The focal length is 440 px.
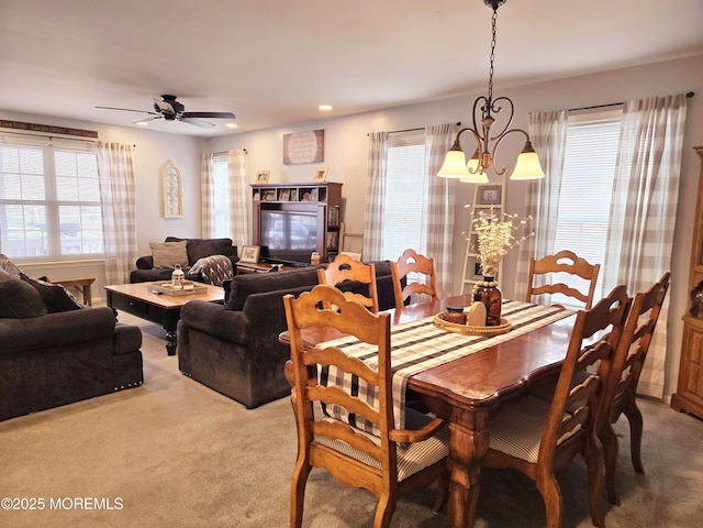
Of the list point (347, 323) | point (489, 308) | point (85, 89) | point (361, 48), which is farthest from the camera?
point (85, 89)

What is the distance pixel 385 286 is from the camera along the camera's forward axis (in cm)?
398

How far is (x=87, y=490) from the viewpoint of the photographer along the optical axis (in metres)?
2.16

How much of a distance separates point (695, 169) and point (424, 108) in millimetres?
2461

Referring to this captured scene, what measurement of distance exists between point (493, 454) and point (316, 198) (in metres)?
4.24

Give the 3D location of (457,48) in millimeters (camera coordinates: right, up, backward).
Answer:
(746, 1511, -3125)

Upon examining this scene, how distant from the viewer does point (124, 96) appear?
4648 mm

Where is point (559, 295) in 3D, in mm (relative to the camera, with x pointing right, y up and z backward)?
(1856, -279, -3959)

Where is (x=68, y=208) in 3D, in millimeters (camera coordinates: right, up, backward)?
(-3898, 765, -6121)

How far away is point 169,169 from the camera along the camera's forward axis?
23.1 ft

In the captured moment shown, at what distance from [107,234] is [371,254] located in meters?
3.94

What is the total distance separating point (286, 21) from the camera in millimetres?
2736

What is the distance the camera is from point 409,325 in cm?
230

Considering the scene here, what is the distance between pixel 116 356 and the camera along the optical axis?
10.6ft

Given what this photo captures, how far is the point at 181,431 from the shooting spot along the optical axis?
9.01 feet

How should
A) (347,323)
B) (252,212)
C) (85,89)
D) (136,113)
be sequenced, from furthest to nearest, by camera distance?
(252,212) → (136,113) → (85,89) → (347,323)

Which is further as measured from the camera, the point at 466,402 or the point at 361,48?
the point at 361,48

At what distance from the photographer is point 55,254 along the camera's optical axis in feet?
19.8

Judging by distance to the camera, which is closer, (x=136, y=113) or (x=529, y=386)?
(x=529, y=386)

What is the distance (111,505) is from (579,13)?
3536mm

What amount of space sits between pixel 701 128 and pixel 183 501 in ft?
13.1

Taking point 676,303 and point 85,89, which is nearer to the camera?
point 676,303

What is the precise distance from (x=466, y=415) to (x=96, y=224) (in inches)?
253
